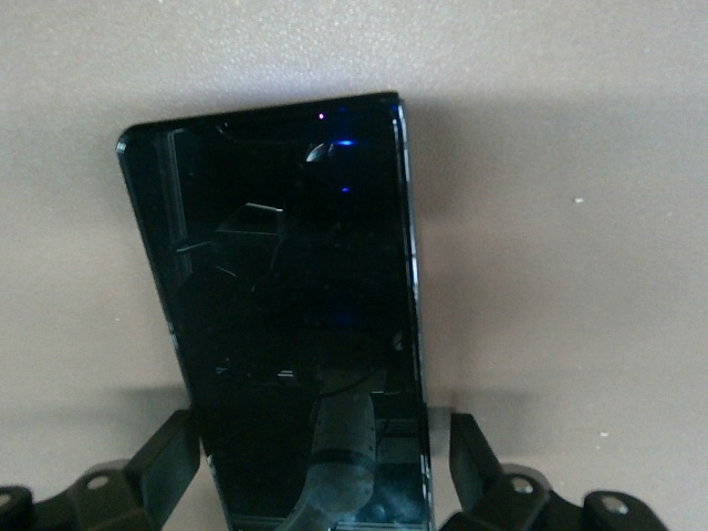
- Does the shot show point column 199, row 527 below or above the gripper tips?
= below
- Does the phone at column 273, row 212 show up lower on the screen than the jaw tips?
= no
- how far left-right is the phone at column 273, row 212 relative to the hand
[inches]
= left 0.4
